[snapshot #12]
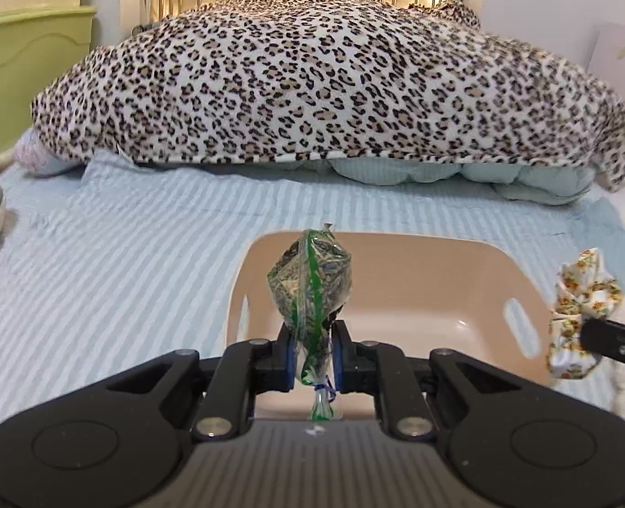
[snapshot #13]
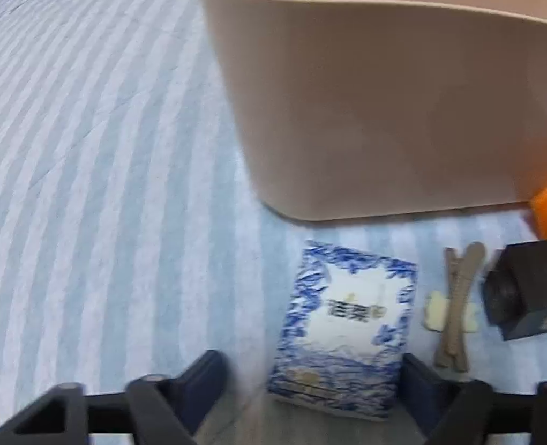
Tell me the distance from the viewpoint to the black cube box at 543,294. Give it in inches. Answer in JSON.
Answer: {"estimate_in": 5.2}
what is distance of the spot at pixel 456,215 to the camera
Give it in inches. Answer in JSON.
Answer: {"estimate_in": 7.3}
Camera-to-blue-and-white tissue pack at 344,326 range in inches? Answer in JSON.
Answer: {"estimate_in": 5.6}
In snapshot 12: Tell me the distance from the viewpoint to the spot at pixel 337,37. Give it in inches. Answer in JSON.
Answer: {"estimate_in": 22.2}
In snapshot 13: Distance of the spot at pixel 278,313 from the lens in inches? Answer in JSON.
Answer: {"estimate_in": 6.6}
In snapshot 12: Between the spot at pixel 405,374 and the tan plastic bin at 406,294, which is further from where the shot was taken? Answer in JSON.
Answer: {"estimate": "tan plastic bin at 406,294"}
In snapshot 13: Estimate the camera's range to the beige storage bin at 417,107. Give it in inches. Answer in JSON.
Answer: {"estimate_in": 4.7}
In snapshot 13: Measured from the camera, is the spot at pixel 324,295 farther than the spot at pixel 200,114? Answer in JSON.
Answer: {"estimate": false}
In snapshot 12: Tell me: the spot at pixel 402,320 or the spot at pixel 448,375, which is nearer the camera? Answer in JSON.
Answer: {"estimate": "spot at pixel 448,375"}
